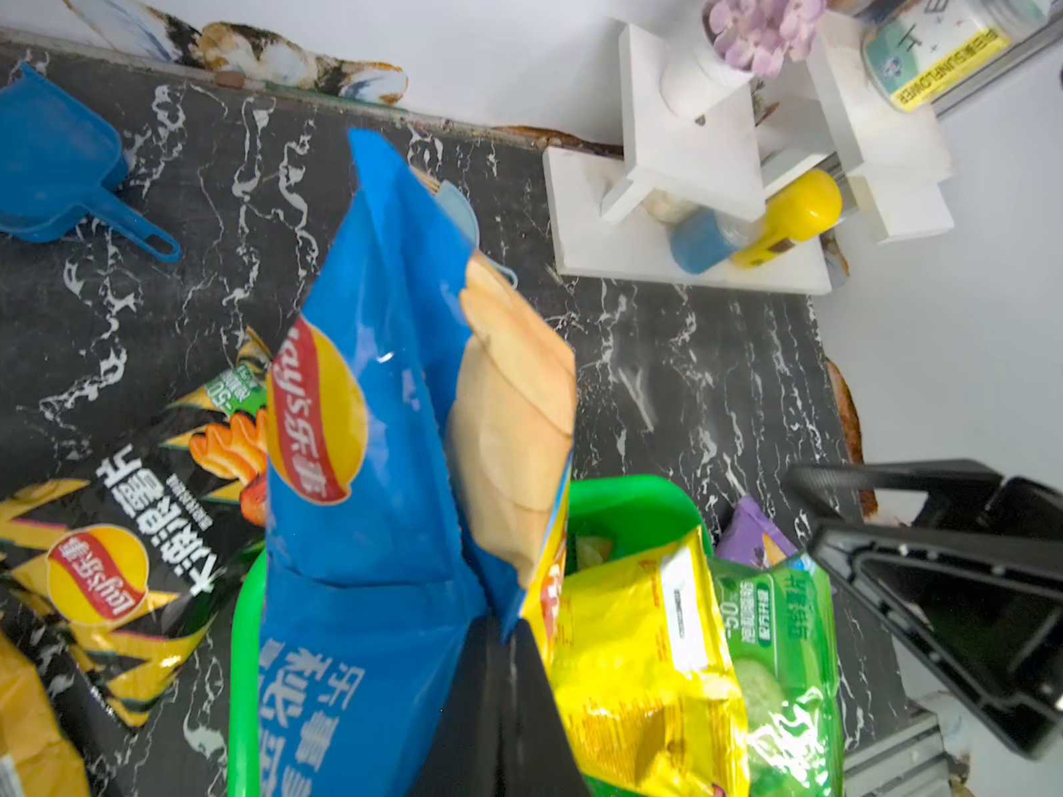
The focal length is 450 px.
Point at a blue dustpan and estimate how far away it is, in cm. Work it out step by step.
Location: (27, 164)
Edge pixels: (16, 236), (83, 106)
Span in the image = sqrt((83 - 16)^2 + (236 - 106)^2) = 146 px
Actual span: about 12.0 cm
Distance from the camera = focal length * actual span / span in the image = 450 * 12.0 / 146 = 37.0 cm
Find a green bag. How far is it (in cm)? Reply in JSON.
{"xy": [776, 604], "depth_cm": 30.7}
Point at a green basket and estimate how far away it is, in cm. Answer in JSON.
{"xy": [630, 510], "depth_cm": 41.3}
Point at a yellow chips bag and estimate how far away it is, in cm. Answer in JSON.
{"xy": [647, 693], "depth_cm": 28.1}
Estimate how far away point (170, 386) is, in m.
0.36
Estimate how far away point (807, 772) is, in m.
0.28
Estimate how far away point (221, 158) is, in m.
0.41
